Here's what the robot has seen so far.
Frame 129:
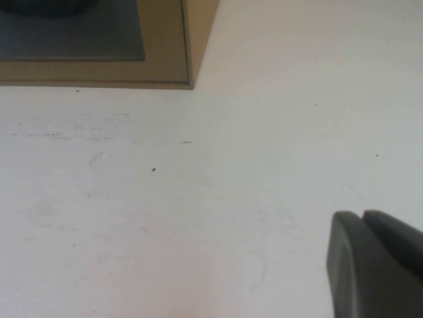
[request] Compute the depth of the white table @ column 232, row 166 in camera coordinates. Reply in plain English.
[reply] The white table @ column 232, row 166 appears at a camera distance of 34.8 cm.
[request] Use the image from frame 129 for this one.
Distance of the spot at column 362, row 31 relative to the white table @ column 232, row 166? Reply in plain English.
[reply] As the crow flies, the white table @ column 232, row 166 to the spot at column 362, row 31 is 31.8 cm.
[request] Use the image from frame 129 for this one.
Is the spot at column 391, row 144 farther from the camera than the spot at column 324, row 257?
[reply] yes
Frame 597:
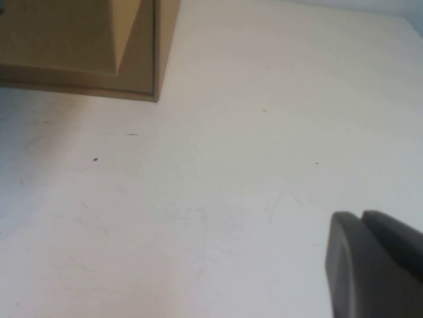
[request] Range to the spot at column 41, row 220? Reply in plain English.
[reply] The camera sees the spot at column 41, row 220 at a depth of 28.4 cm.
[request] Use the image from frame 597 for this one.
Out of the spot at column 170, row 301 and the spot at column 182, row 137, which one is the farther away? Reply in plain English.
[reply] Looking at the spot at column 170, row 301 and the spot at column 182, row 137, the one further back is the spot at column 182, row 137.
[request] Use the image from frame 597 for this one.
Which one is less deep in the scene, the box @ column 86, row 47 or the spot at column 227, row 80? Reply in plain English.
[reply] In the comparison between the box @ column 86, row 47 and the spot at column 227, row 80, the closer to the camera is the box @ column 86, row 47.
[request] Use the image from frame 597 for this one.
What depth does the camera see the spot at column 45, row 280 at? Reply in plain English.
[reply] The estimated depth of the spot at column 45, row 280 from the camera is 24.8 cm.
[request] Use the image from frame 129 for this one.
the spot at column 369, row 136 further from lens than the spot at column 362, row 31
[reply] no
